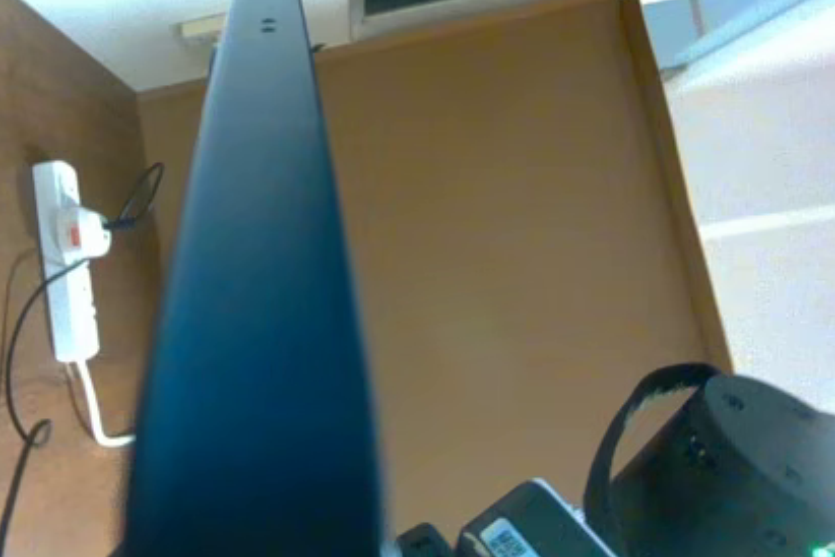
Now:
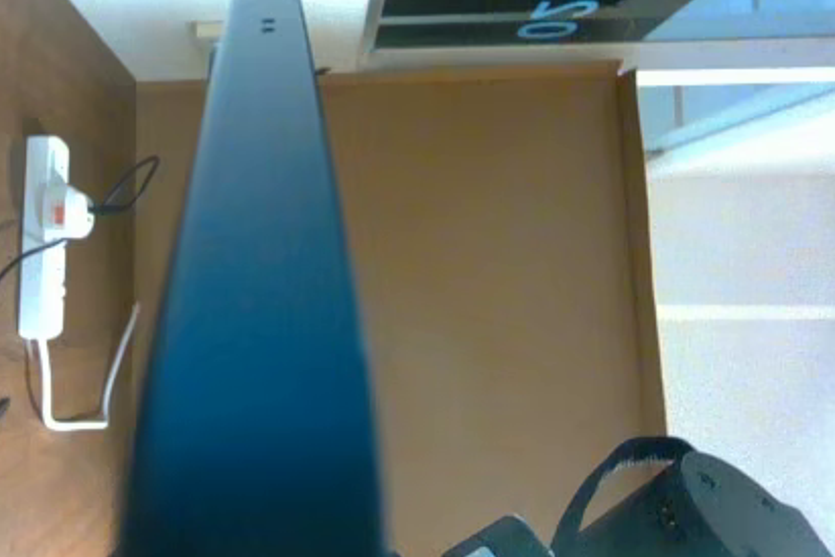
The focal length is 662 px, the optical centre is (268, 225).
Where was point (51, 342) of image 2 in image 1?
[90, 362]
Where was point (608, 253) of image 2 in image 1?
[638, 180]
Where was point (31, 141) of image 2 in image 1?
[36, 169]
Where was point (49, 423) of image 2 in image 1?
[102, 440]
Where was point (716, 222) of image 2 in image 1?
[752, 129]
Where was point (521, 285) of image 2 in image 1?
[553, 228]
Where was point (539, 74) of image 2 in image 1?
[537, 11]
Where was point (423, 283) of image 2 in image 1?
[453, 243]
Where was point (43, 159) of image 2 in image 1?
[51, 185]
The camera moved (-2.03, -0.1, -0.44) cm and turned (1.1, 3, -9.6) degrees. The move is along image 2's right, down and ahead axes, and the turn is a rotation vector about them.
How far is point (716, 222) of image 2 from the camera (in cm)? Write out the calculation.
Match in image 1: (752, 129)
Lens distortion: small
With the camera's turn undone = (752, 129) rotated by (-1.1, -3, 9.6) degrees = (708, 221)
Parallax in x = 708 − 716 = -8 px, too small to triangulate
Estimated depth ≈ 183.9 cm
